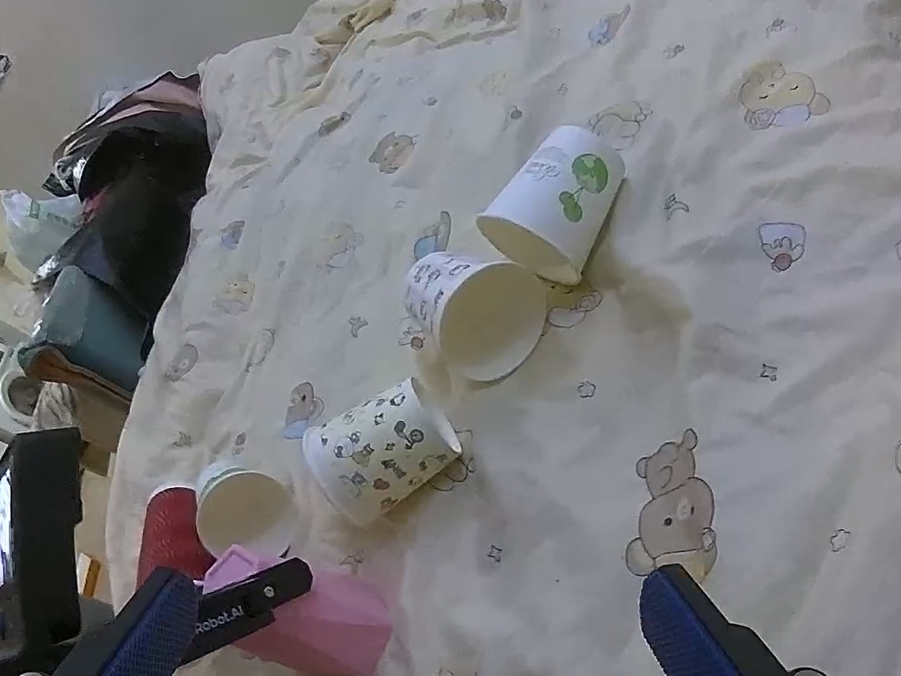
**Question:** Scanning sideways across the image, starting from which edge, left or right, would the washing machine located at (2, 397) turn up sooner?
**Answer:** Left.

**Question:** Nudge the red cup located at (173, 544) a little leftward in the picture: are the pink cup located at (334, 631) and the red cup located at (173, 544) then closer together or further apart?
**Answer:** Further apart.

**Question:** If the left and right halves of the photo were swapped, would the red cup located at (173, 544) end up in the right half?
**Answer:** Yes.

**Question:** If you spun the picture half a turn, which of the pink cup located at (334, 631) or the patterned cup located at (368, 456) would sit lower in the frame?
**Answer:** The patterned cup.

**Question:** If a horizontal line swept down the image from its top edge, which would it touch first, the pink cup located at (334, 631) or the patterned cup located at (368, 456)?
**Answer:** The patterned cup.

